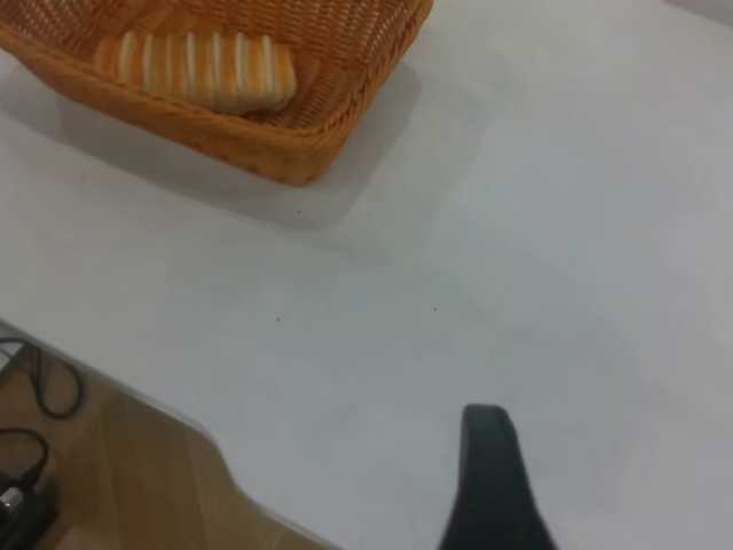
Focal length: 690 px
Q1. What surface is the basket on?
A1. It is on a white tabletop.

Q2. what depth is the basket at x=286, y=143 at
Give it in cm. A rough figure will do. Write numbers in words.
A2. Forty-three centimetres

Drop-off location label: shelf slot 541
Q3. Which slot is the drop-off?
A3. The drop-off is shelf slot 541.

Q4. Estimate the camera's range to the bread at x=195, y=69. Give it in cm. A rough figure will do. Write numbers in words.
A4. Fifty-one centimetres

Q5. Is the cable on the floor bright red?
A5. No, it's black.

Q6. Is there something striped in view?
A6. Yes, there is.

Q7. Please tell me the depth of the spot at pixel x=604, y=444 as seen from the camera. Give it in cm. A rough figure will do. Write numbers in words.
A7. Forty-four centimetres

